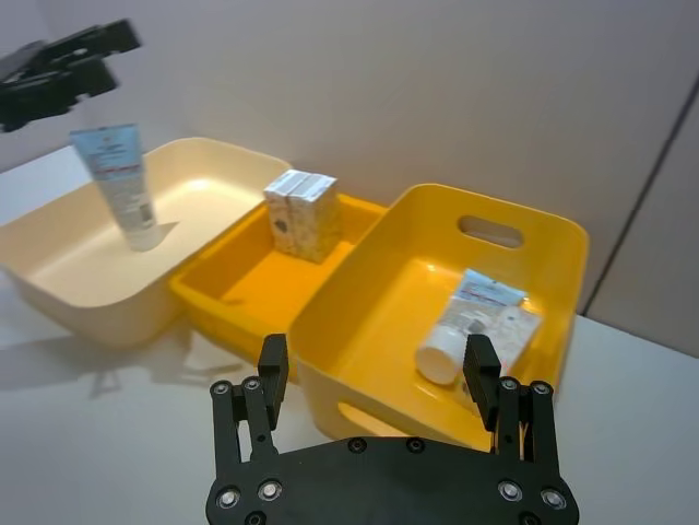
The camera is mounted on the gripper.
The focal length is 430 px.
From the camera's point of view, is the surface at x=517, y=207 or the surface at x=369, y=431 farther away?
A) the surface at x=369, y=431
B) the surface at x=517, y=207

B) the surface at x=517, y=207

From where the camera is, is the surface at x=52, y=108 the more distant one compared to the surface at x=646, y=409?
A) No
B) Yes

A) No

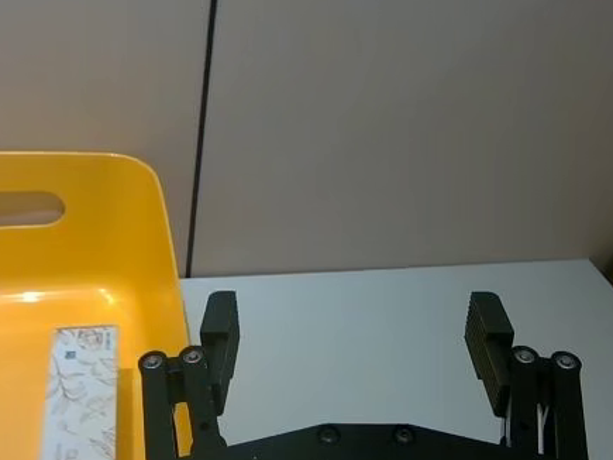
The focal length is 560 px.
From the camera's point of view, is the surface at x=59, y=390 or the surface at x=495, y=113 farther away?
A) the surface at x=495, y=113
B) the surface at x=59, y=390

A) the surface at x=495, y=113

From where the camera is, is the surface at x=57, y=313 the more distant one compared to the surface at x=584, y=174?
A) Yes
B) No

B) No

